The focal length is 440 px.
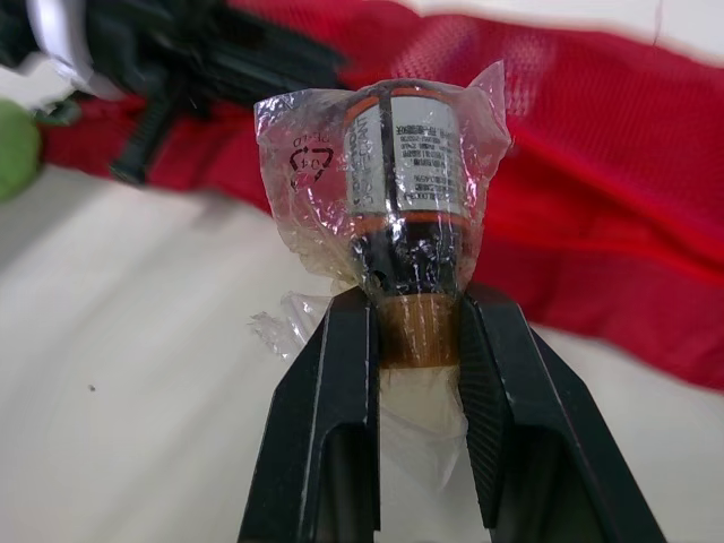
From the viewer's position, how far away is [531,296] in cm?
14.8

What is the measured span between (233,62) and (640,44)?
7.36 inches

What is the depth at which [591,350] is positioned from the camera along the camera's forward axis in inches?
5.47

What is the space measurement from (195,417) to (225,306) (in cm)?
4.2

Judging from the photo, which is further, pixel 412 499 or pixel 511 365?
pixel 412 499

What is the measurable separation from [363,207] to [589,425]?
55mm

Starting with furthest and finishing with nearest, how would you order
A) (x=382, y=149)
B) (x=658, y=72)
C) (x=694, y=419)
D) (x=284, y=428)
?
1. (x=658, y=72)
2. (x=694, y=419)
3. (x=382, y=149)
4. (x=284, y=428)

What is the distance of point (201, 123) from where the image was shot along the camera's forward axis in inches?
8.08

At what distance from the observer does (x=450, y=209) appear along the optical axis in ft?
0.288

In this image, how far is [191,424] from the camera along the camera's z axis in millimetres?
139

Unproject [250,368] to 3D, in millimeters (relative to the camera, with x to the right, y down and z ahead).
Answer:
(-38, 33, 148)

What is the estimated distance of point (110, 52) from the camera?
161mm

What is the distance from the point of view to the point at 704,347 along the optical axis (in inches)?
5.09

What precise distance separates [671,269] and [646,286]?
1.1cm

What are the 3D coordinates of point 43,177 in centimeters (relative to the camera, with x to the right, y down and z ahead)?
(-16.5, -4.7, 22.5)

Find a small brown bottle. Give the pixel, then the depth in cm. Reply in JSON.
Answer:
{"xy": [413, 171], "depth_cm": 8.8}

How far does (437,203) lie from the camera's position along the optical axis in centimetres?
8.7

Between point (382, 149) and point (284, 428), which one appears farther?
point (382, 149)
